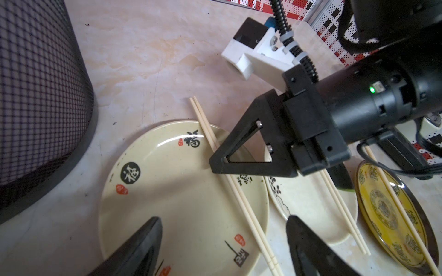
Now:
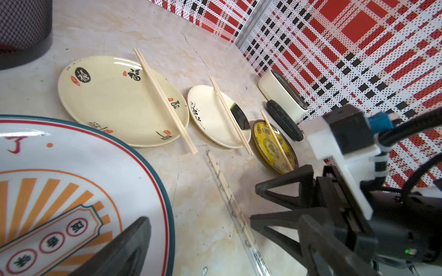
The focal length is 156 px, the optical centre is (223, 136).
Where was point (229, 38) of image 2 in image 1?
[299, 15]
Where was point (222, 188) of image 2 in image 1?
out of view
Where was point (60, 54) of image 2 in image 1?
[107, 136]
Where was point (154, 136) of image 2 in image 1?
[223, 256]
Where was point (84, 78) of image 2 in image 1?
[133, 175]
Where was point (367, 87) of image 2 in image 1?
out of view
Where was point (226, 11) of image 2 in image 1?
out of view
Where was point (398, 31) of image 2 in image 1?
out of view
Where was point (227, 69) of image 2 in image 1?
hidden
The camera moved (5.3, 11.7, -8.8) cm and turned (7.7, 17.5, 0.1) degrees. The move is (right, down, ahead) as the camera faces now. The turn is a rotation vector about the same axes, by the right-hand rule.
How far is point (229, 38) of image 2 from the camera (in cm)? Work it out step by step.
Same point in image 1: (299, 15)
Lens distortion: small, but non-square pixels can throw off triangulation
Depth ≈ 75.7 cm
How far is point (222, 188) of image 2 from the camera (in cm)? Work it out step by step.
Same point in image 1: out of view, so can't triangulate
Depth ≈ 22.8 cm
